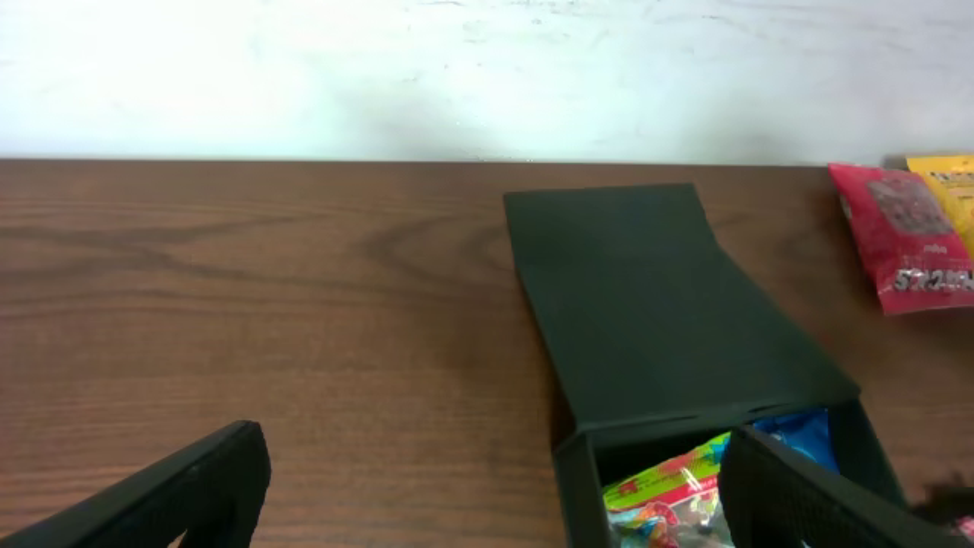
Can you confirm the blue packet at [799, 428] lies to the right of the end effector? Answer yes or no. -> yes
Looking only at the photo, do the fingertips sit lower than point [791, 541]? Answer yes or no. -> No.
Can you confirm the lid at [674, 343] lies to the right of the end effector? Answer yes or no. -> yes
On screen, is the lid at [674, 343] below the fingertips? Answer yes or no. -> No.
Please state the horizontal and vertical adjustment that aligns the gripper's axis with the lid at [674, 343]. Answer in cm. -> Aligning the claw with the lid at [674, 343] in the gripper's frame takes 13.5 cm to the right and 13.2 cm down.
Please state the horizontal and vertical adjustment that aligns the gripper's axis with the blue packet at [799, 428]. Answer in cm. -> Move 21.9 cm to the right and 17.9 cm down.
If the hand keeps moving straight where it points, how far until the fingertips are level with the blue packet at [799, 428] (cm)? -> Looks like 19.4 cm.
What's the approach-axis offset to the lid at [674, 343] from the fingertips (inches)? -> Approx. 9.1 in.
